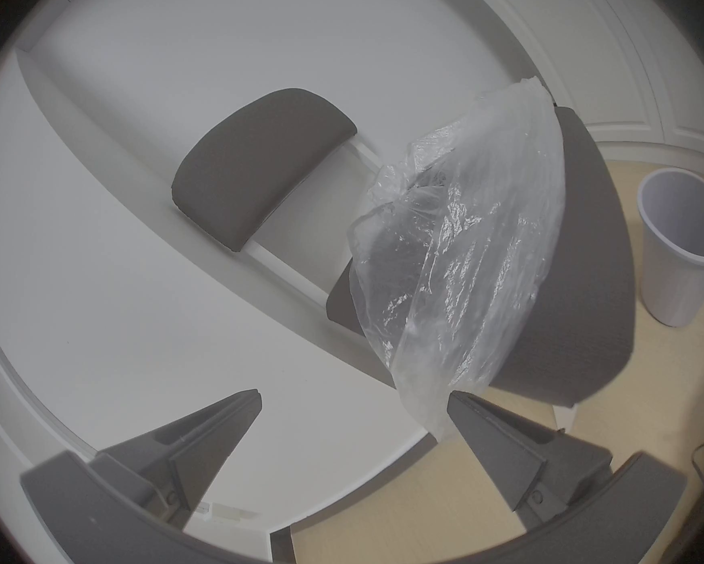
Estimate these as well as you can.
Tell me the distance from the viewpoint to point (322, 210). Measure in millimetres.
I'd say 480 millimetres.
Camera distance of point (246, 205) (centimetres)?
Point (246, 205) sits about 31.1 centimetres away.
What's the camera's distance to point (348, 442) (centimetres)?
33.3 centimetres from the camera.
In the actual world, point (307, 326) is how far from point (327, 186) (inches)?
Just about 13.4 inches.
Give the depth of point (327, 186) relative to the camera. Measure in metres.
Maybe 0.470 metres.
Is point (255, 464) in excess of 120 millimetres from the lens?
Yes.
